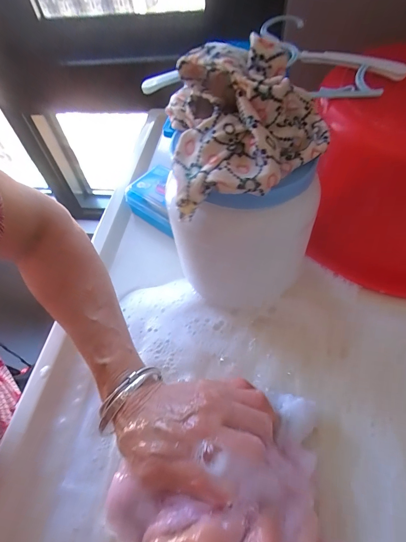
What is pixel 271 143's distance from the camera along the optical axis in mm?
202

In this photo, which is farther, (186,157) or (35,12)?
(35,12)

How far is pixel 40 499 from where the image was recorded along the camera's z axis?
26.2 cm

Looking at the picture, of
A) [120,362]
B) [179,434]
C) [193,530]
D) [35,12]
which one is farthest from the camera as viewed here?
[35,12]

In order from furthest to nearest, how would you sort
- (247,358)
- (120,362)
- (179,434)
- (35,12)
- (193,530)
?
1. (35,12)
2. (247,358)
3. (120,362)
4. (179,434)
5. (193,530)

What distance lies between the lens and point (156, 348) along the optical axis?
0.330 m

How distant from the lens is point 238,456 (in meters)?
0.207

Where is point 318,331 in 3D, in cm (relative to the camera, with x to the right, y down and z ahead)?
(12.5, 6.5, 32.9)

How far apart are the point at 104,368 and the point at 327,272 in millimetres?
259

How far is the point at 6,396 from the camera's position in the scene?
36.3cm

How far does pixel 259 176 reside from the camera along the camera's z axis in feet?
0.644

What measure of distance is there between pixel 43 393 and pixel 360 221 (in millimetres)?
386

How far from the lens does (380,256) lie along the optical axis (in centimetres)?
35.3

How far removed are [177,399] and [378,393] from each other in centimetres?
19.5

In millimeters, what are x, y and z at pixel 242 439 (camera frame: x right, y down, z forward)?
(28, 119, 216)

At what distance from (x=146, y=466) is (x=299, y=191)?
225 millimetres

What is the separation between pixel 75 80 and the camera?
649 mm

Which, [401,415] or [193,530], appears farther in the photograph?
[401,415]

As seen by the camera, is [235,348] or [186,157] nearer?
[186,157]

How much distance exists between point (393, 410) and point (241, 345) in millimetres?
150

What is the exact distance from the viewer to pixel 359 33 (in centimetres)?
42.4

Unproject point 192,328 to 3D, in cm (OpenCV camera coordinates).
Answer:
(-1.1, 6.3, 33.7)

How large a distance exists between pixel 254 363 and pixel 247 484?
12.7 cm
